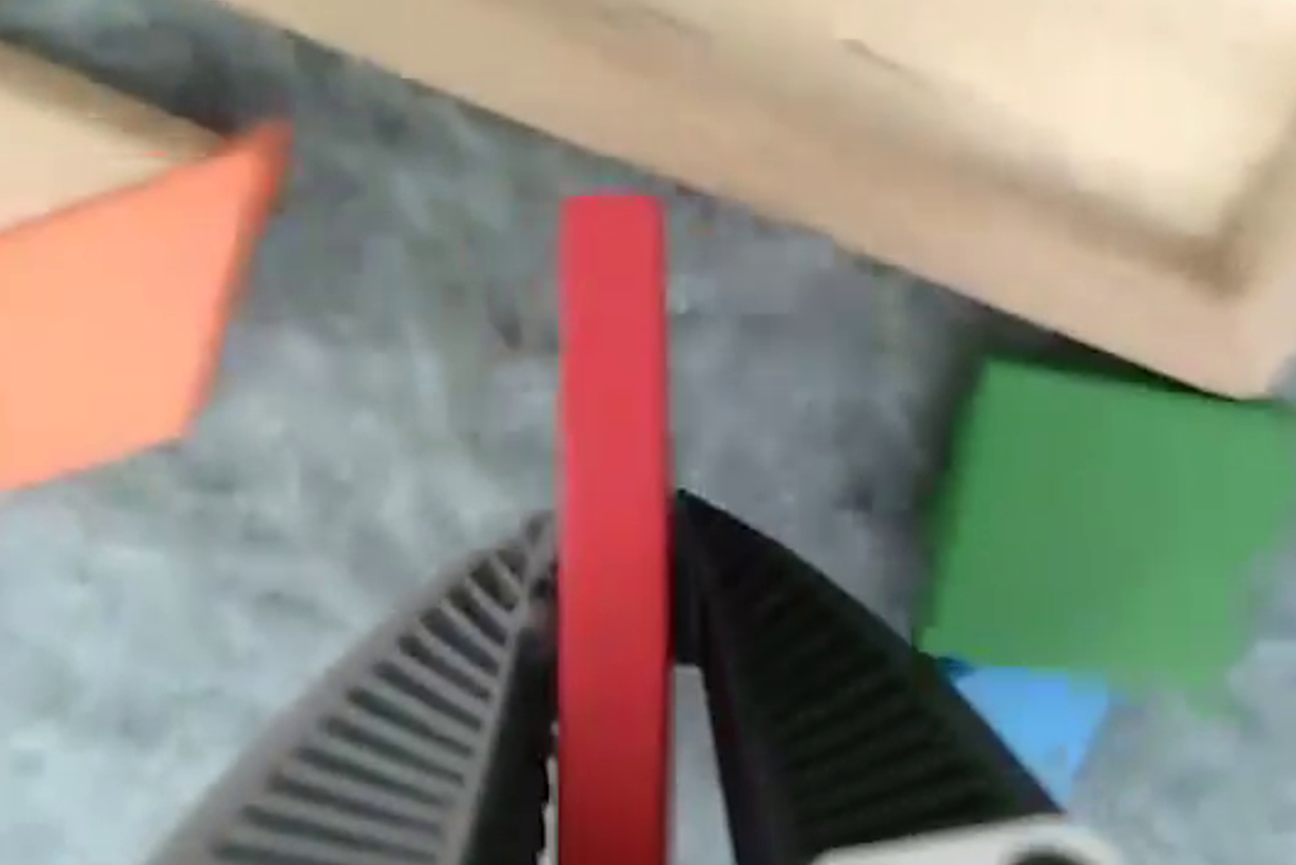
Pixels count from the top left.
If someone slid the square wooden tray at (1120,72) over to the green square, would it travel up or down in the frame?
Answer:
down
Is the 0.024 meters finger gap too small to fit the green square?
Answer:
yes
